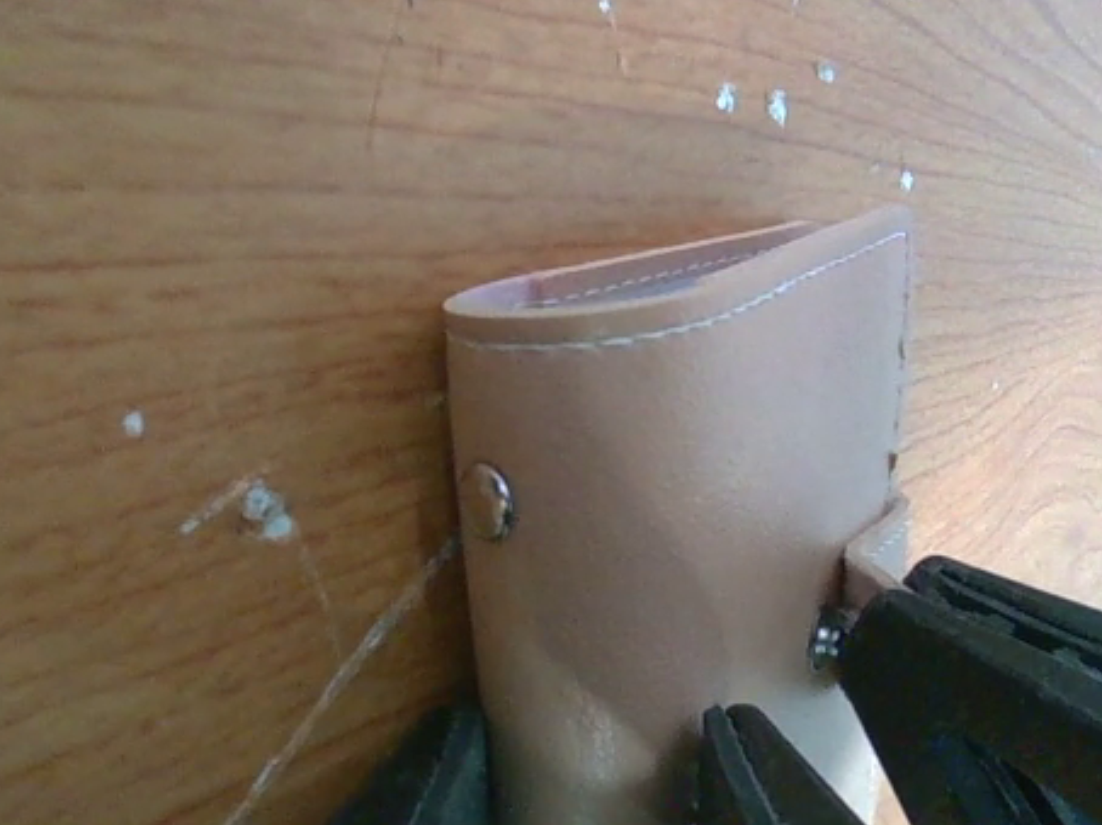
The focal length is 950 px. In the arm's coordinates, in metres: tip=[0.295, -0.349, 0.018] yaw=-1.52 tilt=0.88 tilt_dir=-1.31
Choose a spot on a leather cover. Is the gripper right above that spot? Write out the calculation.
Leather cover: at (683, 408)
Where the gripper would land: (588, 765)
Gap right in the picture ≈ 0.004 m
Gap up in the picture ≈ 0.038 m
Picture right, in the arm's axes = (cos(yaw), sin(yaw)) = (cos(-1.52), sin(-1.52)) = (0.051, -0.999)
Picture up, in the arm's axes = (-sin(yaw), cos(yaw)) = (0.999, 0.051)
Move = gap right · picture right + gap up · picture up = 0.004 · (0.051, -0.999) + 0.038 · (0.999, 0.051) = (0.038, -0.002) m
Goal = tip + move = (0.295, -0.349) + (0.038, -0.002) = (0.333, -0.351) m
Distance to move = √(0.038² + (-0.002)²) = 0.038 m
Lined up (within 0.02 m)? 0.038 ≥ 0.02, so no
